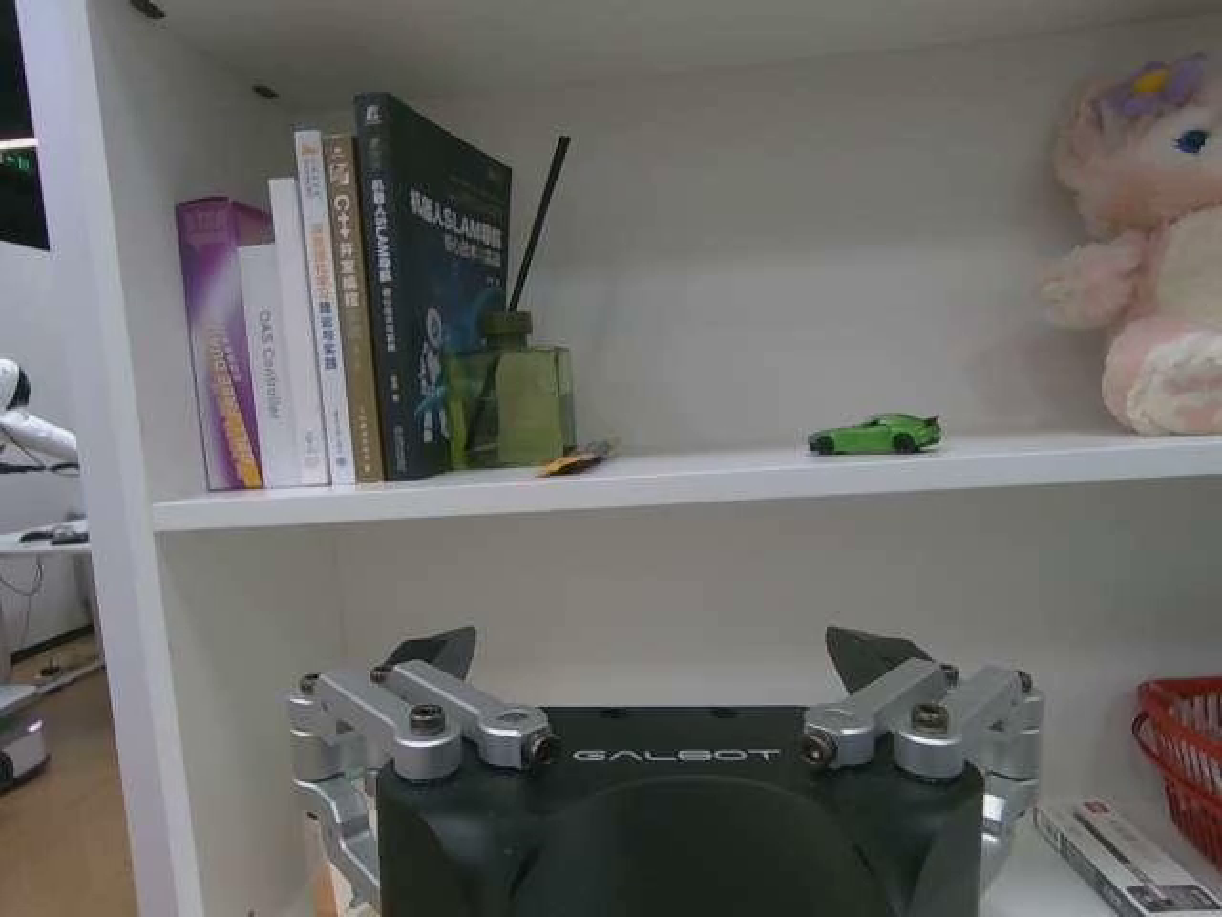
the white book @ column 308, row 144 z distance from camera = 499 mm.
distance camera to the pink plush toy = 545 mm.
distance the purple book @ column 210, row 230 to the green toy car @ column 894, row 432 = 479 mm.
